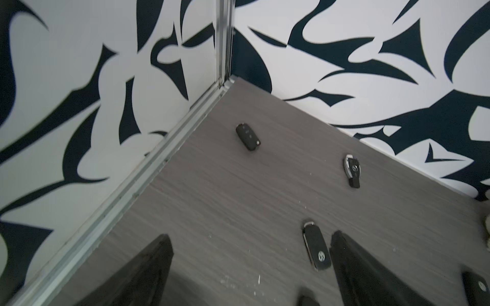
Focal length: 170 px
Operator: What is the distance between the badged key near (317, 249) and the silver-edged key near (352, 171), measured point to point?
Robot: 19.5 centimeters.
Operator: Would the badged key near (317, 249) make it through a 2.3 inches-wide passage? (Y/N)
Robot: Y.
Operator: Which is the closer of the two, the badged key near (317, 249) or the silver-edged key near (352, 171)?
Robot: The badged key.
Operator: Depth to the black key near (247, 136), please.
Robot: 38.7 centimeters.
